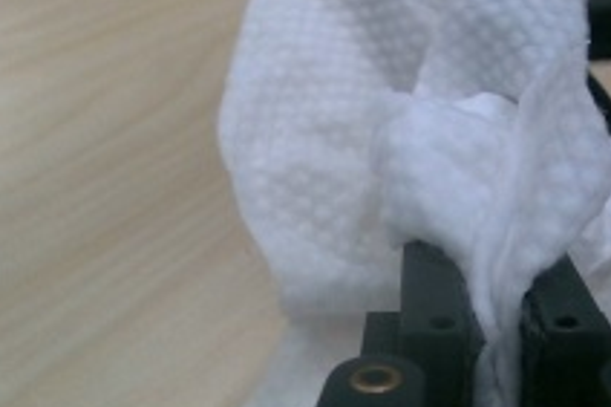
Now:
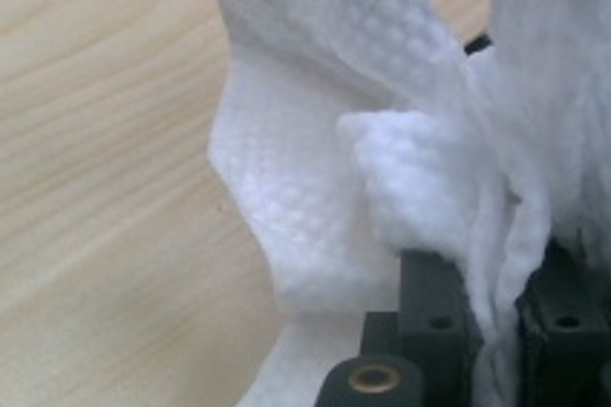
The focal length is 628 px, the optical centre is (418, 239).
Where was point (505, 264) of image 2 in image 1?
moved
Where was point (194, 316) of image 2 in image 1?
[228, 343]
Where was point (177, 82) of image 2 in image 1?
[212, 144]
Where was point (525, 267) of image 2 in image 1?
moved
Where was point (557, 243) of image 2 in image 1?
moved
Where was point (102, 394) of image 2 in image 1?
out of view
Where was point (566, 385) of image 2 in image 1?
on the gripper
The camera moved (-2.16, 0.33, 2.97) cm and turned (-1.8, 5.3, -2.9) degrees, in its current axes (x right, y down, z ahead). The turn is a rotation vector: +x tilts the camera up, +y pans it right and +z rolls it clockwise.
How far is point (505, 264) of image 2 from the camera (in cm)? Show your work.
Same point in image 1: it moved, so can't triangulate
Estimated depth ≈ 9.1 cm
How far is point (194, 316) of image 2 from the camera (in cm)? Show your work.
Same point in image 1: (228, 343)
Lens distortion: small
Without the rotation = (228, 343) rotated by (1.8, -5.3, 2.9) degrees = (159, 314)
Shift in x = 159 − 194 = -35 px
Pixels from centre = 159 − 418 = -259 px
Depth = (focal length × move right − pixels from centre × move ahead) / shift = (628 × (-2.16) − (-259) × 2.97) / (-35) = (-1356.48 − (-769.23)) / (-35) = -587.25 / (-35) = 16.8 cm
